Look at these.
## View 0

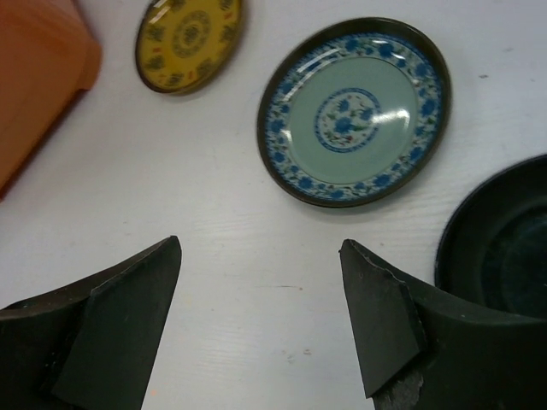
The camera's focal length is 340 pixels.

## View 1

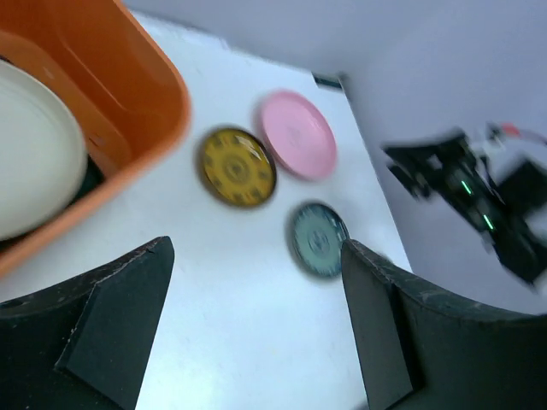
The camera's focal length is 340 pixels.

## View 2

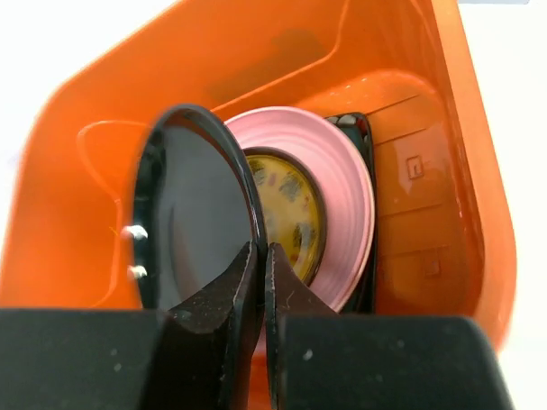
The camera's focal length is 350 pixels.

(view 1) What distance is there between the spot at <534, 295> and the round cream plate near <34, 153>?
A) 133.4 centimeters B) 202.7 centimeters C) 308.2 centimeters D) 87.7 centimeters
D) 87.7 centimeters
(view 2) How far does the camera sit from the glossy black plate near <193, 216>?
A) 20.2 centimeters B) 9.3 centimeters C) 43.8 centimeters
A) 20.2 centimeters
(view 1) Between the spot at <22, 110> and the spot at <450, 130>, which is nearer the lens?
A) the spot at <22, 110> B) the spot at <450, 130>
A) the spot at <22, 110>
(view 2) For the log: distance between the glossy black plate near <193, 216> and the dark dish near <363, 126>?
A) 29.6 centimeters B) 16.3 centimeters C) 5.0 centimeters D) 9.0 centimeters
B) 16.3 centimeters
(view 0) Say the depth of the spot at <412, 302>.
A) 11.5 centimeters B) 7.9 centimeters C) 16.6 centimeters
B) 7.9 centimeters
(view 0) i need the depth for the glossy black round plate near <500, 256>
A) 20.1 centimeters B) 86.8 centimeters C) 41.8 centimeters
A) 20.1 centimeters
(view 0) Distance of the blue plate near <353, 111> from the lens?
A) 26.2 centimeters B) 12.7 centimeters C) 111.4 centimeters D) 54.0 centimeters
A) 26.2 centimeters
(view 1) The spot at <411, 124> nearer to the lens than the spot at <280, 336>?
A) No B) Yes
A) No
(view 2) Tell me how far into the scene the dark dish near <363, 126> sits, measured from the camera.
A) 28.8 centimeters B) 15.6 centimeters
A) 28.8 centimeters
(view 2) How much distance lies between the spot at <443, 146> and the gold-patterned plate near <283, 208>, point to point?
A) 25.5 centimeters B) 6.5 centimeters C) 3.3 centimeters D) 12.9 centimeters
D) 12.9 centimeters
